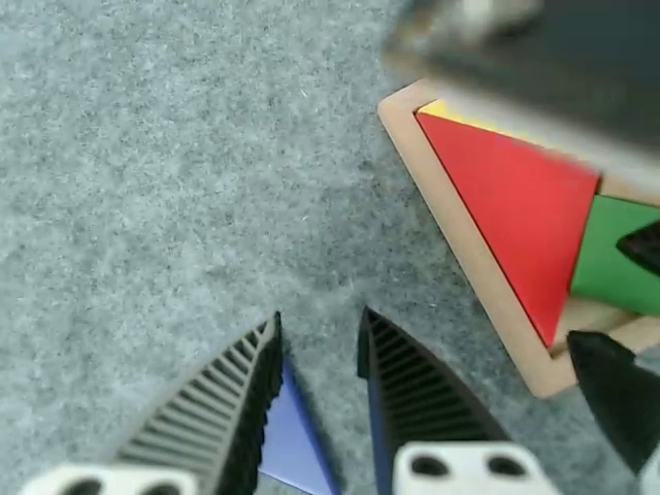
Say the depth of point column 158, row 204. Measure in mm. Leave out the unit.
196
Camera-to-point column 594, row 442 range in mm? Leave out the unit.
168
Distance from camera: which is greater, point column 48, row 449 or point column 87, row 29?
point column 87, row 29
From where this photo was taken, how far away is point column 169, row 186 in mm? Leave out the unit.
197
